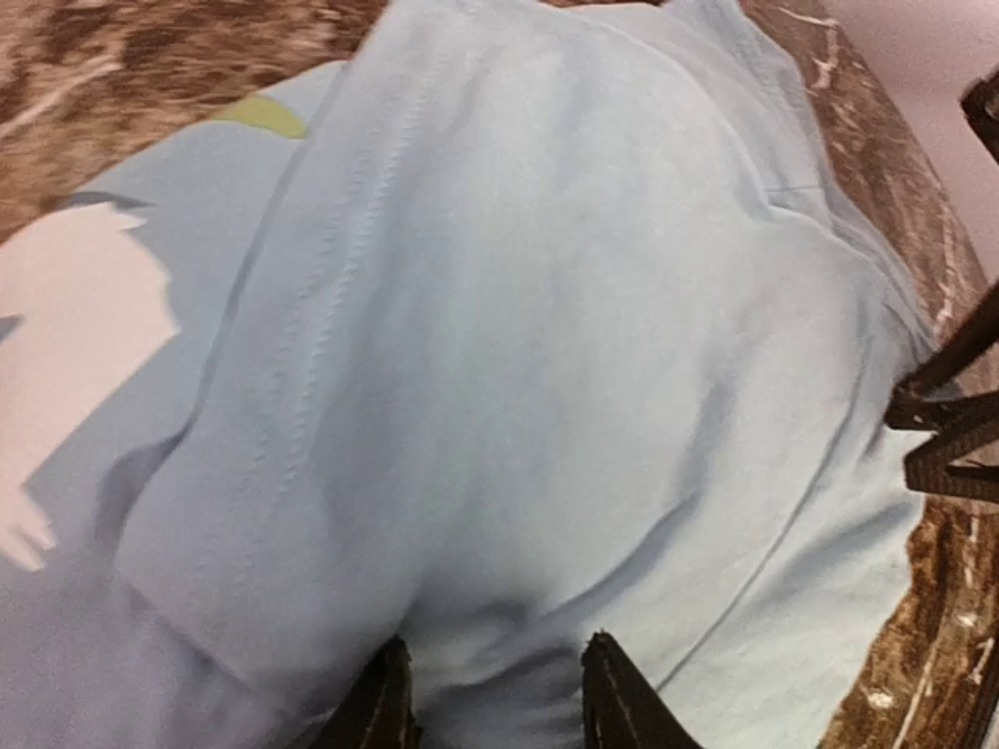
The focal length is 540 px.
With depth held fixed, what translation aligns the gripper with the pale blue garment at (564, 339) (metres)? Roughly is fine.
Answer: Slide 0.01m right and 0.05m up.
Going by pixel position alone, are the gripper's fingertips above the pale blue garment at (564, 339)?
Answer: No.
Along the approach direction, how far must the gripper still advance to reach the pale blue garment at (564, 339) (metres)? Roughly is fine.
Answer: Estimated 0.05m.
